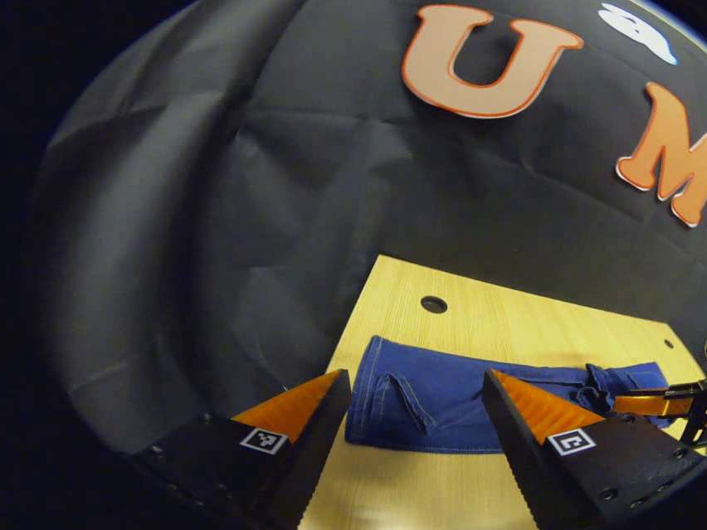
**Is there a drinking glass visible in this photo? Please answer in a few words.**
No, there is not.

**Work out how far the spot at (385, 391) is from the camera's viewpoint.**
I'd say 30.5 centimetres.

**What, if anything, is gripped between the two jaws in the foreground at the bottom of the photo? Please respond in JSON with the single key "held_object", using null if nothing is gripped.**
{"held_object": null}

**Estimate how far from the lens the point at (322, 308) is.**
Approximately 73.5 centimetres.

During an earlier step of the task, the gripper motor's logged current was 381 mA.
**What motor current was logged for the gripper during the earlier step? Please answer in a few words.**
381 mA

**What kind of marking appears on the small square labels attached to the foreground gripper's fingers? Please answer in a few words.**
Black-and-white fiducial-style patterns

